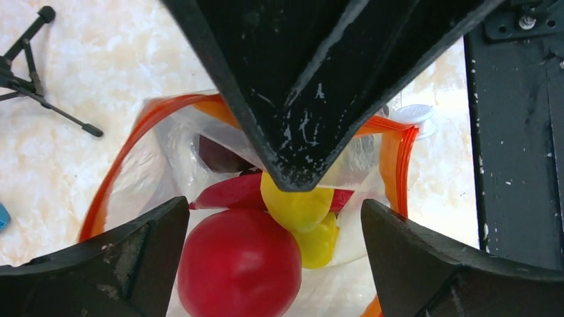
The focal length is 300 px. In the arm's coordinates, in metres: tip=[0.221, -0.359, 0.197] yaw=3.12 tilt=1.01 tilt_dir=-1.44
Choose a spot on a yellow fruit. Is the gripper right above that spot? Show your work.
Yellow fruit: pixel (299, 209)
Where the gripper would land: (310, 206)
Error right in the picture: about 0.009 m, ignoring height (the point only appears left of the landing spot because of the viewpoint)
Error up in the picture: about -0.002 m
Picture right, in the arm's axes = (cos(yaw), sin(yaw)) = (cos(3.12), sin(3.12)) = (-1.000, 0.022)
Picture up, in the arm's axes = (-sin(yaw), cos(yaw)) = (-0.022, -1.000)
Move = error right * picture right + error up * picture up = 0.009 * (-1.000, 0.022) + (-0.002) * (-0.022, -1.000) = (-0.009, 0.002) m
New position = tip + move = (0.221, -0.359) + (-0.009, 0.002) = (0.212, -0.357) m
Length of the move = sqrt((-0.009)^2 + 0.002^2) = 0.009 m
Lined up (within 0.02 m)? 0.009 < 0.02, so yes
